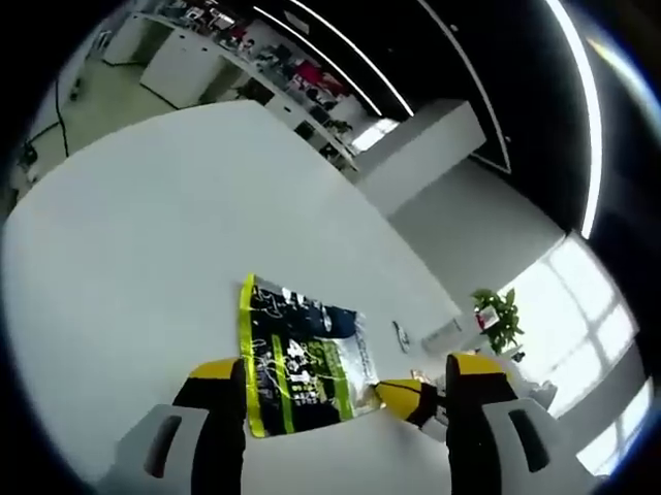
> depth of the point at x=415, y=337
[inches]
about 16.3in
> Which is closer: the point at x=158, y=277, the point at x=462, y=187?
the point at x=158, y=277
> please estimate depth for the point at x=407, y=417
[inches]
about 7.5in
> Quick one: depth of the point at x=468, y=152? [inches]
about 94.5in
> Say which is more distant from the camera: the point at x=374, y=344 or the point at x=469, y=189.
the point at x=469, y=189
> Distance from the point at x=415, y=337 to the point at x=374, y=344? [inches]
about 7.2in
